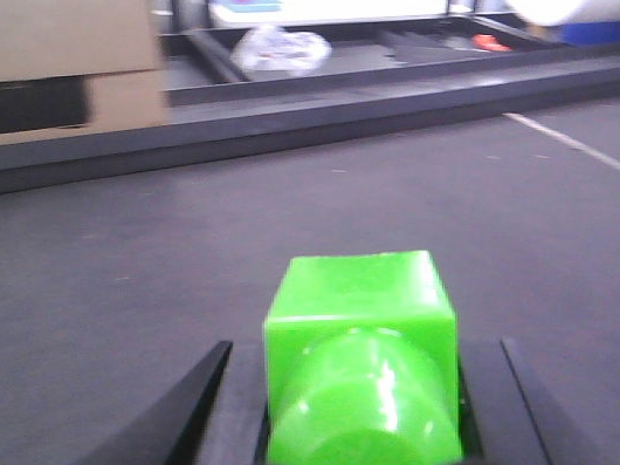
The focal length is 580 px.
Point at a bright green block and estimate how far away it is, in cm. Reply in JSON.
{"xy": [363, 348], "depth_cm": 9.7}
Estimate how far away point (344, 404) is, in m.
0.087
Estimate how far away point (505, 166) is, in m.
1.071
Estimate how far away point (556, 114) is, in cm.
133.7
